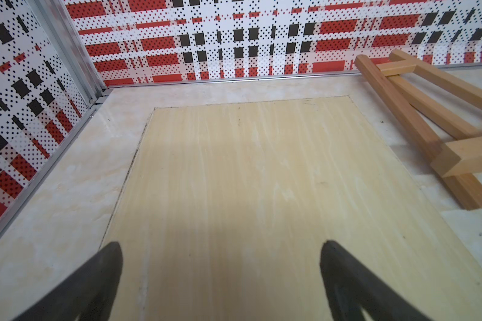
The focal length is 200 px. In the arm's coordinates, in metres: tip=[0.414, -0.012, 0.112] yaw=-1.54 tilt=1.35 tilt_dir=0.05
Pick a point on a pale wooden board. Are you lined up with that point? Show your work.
Pale wooden board: at (256, 178)
Going straight down, the gripper lands at: (232, 309)
Error right in the image ≈ 0.034 m
Error up in the image ≈ 0.110 m
Image right, in the arm's axes = (cos(yaw), sin(yaw)) = (cos(-1.54), sin(-1.54)) = (0.031, -1.000)
Image up, in the arm's axes = (-sin(yaw), cos(yaw)) = (1.000, 0.031)
Move = error right · image right + error up · image up = 0.034 · (0.031, -1.000) + 0.110 · (1.000, 0.031) = (0.111, -0.031) m
Target = tip + move = (0.414, -0.012) + (0.111, -0.031) = (0.525, -0.043) m
Distance to move = √(0.111² + (-0.031)²) = 0.115 m
Lined up (within 0.02 m)? 0.115 ≥ 0.02, so no
